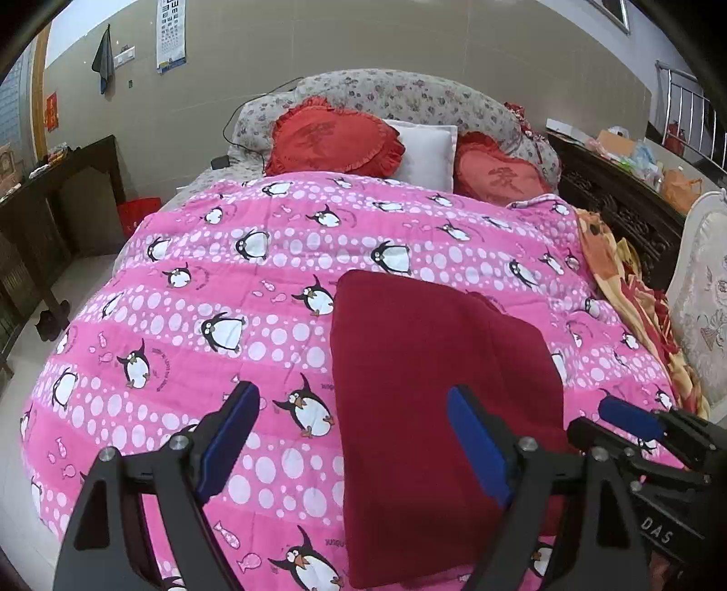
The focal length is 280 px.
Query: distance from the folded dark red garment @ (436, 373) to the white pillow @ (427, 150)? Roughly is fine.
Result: Estimated: 81 cm.
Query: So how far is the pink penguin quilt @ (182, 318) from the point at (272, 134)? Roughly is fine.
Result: Close to 82 cm.
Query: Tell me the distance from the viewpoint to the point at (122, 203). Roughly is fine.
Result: Somewhere near 122 cm.
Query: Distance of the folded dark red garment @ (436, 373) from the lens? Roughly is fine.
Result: It's 19 cm away.
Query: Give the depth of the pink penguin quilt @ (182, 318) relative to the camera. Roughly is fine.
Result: It's about 28 cm away.
